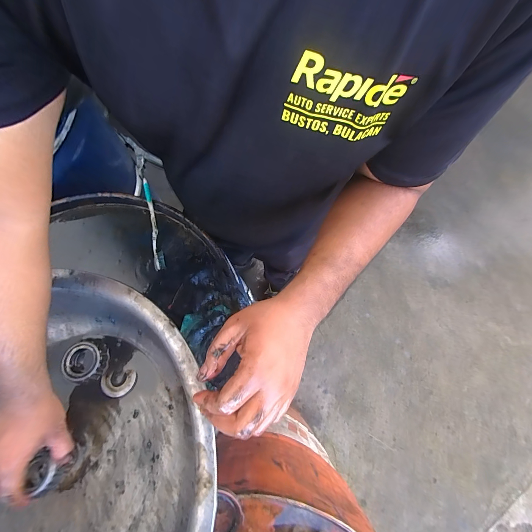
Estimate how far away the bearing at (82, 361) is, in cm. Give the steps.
Endpoints: (61, 362), (108, 361)
Actual size ≈ 7.8 cm
Apparent size = √((108 − 61)² + (362 − 361)²) = 47 px
Focal length ≈ 260 px
Distance = focal length × actual size ÷ apparent size = 260 × 7.8 ÷ 47 = 43.1 cm
